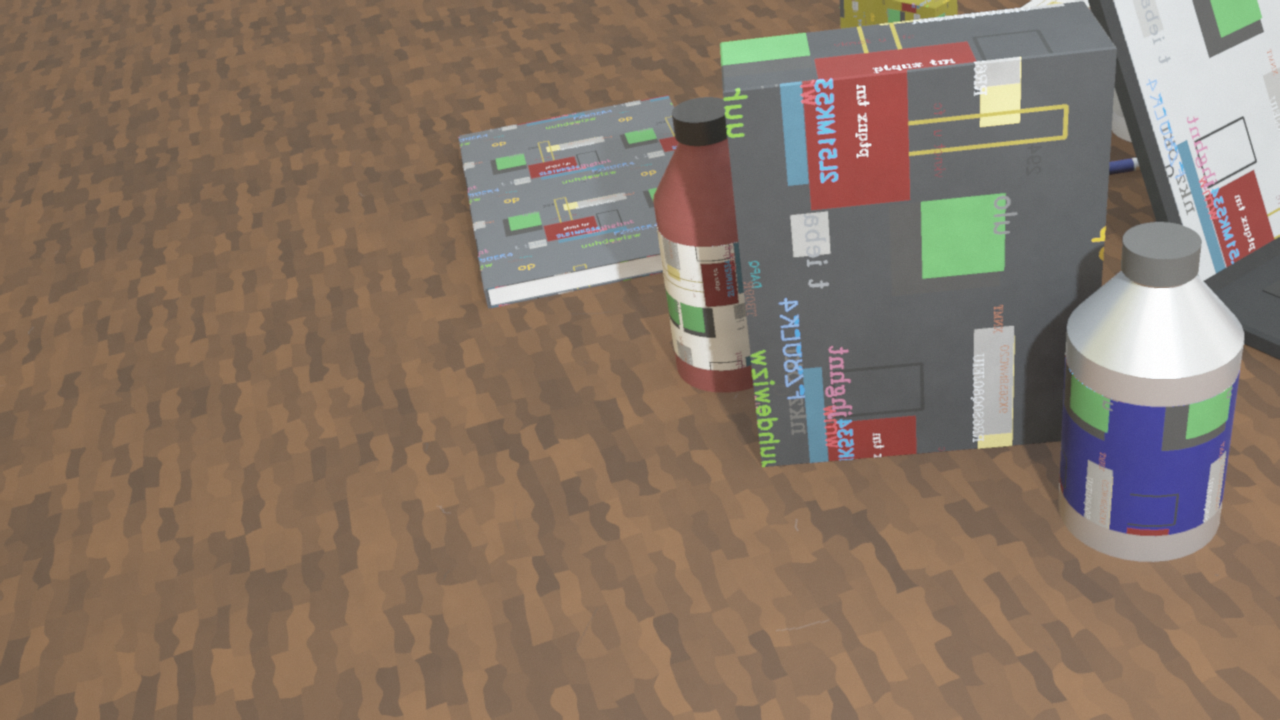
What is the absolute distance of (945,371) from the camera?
661 millimetres

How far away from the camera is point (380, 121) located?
3.720ft

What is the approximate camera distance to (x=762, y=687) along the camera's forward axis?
578 millimetres

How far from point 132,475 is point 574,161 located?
384 mm

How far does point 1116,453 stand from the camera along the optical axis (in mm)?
583

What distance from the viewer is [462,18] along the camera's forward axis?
4.317 ft

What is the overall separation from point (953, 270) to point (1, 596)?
0.49 m

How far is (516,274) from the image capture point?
2.839ft

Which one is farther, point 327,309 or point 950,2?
point 950,2

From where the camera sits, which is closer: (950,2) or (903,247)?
(903,247)

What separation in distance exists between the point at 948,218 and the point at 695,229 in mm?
139

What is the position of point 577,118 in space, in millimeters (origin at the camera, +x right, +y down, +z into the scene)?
(-48, -184, 1052)

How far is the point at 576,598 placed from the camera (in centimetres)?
63.7

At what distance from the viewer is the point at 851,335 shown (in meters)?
0.65

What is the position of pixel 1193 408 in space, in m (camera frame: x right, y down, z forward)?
(0.225, 0.020, 0.562)

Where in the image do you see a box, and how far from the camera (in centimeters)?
[918, 226], 61.8 centimeters

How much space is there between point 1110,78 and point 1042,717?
0.863 ft

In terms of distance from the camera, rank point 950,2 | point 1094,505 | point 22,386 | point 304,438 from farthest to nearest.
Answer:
point 950,2 → point 22,386 → point 304,438 → point 1094,505
